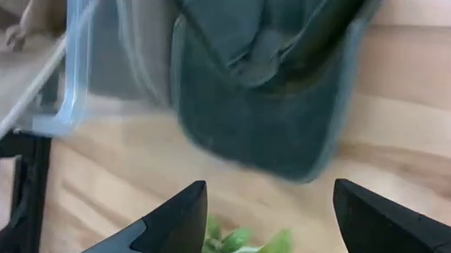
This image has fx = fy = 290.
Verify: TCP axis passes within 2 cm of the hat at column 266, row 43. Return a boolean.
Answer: False
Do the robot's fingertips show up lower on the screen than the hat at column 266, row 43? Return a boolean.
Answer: True
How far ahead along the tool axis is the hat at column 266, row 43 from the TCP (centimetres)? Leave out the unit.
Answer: 18.1
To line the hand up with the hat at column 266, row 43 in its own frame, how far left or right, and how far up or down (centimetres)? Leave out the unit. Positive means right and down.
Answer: 0.5, -5.3
